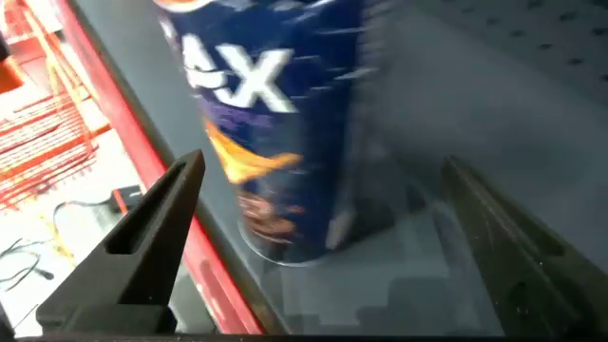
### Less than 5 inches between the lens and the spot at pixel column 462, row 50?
No.

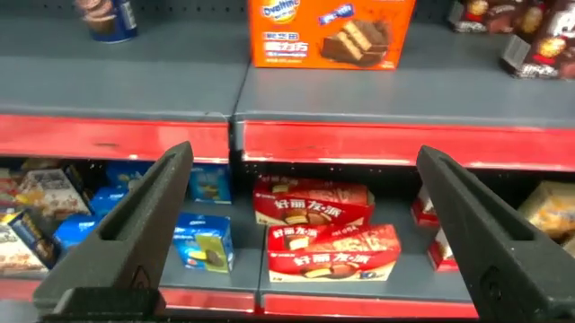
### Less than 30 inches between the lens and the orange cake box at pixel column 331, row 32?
Yes.

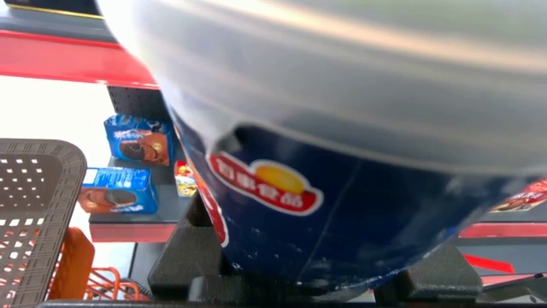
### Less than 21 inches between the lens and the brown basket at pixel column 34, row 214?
Yes.

